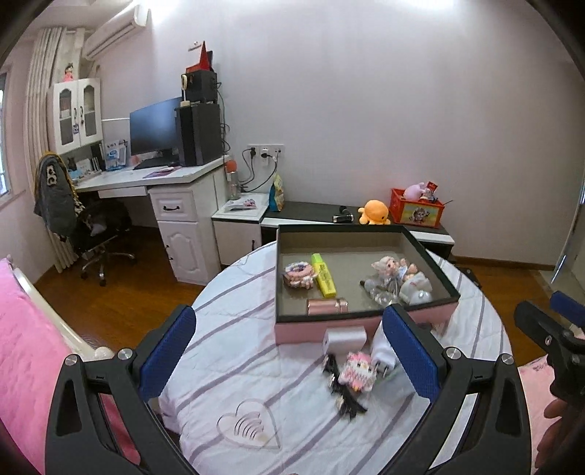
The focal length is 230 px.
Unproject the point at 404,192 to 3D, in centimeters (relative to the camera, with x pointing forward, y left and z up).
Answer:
(126.9, -74.1, 30.3)

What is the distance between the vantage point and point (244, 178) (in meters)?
1.50

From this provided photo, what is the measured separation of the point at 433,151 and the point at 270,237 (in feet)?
4.02

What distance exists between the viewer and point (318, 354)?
26.3 cm

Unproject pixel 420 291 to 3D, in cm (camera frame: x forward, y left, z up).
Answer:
(29.6, -20.4, -7.8)

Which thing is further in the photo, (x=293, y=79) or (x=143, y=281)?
(x=143, y=281)

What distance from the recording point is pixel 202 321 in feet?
1.00

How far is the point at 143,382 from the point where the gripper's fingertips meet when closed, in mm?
92

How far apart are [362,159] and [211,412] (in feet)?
4.78

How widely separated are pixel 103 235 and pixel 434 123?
243.3cm

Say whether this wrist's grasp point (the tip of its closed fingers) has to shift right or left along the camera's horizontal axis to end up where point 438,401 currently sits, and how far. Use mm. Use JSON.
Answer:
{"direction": "right", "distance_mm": 45}

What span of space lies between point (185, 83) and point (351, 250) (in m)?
1.24

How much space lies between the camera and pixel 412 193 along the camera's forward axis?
1205 millimetres

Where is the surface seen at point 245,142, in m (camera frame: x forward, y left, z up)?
(1.390, 0.279, 0.655)

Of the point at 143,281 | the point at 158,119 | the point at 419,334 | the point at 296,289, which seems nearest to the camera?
the point at 419,334

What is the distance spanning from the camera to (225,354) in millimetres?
258

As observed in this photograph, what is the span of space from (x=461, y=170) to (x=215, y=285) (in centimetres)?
168.9

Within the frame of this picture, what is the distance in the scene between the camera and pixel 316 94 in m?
1.16

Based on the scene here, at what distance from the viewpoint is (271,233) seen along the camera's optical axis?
127.5 cm

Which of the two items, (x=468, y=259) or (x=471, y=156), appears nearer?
(x=471, y=156)

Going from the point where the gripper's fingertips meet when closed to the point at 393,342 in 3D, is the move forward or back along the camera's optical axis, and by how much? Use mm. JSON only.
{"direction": "back", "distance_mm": 39}

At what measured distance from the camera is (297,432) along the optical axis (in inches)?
6.74

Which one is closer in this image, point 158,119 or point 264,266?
point 264,266

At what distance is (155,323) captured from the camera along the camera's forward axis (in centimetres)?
107.8

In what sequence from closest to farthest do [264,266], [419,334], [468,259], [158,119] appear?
[419,334] → [264,266] → [158,119] → [468,259]

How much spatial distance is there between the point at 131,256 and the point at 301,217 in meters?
1.38

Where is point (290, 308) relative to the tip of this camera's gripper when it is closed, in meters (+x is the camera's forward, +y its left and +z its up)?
(0.202, -0.005, -0.068)
